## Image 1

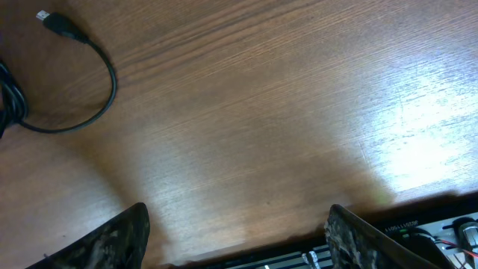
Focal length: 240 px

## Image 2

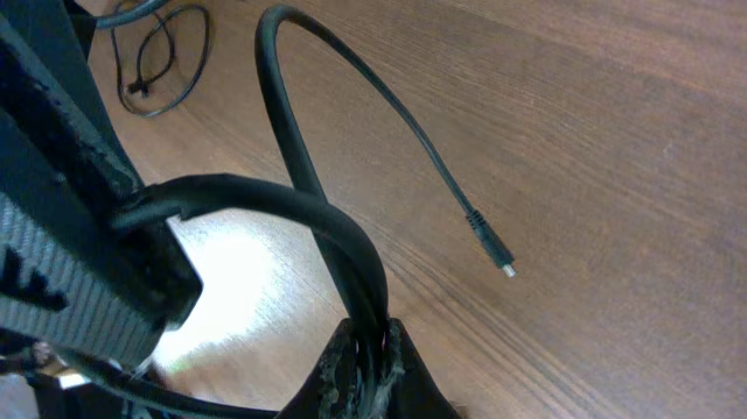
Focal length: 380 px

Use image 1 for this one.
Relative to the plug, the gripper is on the right.
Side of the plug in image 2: right.
